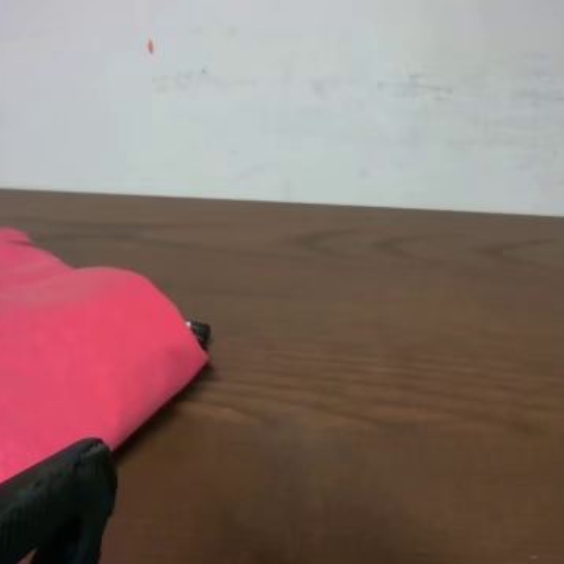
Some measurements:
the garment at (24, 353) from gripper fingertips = 9.4 inches
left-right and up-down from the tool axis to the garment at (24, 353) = left by 6.7 inches, then down by 3.0 inches
